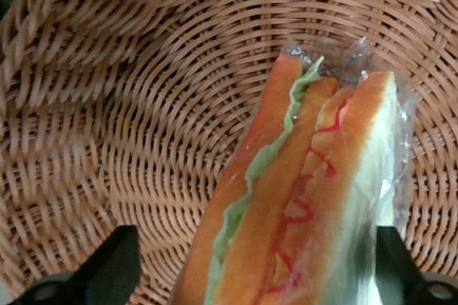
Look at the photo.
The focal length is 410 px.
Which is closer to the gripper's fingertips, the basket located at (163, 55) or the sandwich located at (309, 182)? The sandwich sits closer.
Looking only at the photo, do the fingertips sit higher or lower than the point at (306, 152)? In the photo, the fingertips appear lower than the point at (306, 152).
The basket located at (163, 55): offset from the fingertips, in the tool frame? Move the gripper 5.2 cm to the left, 6.8 cm up and 5.5 cm forward.
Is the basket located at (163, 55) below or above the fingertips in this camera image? In the camera image, the basket located at (163, 55) is above the fingertips.
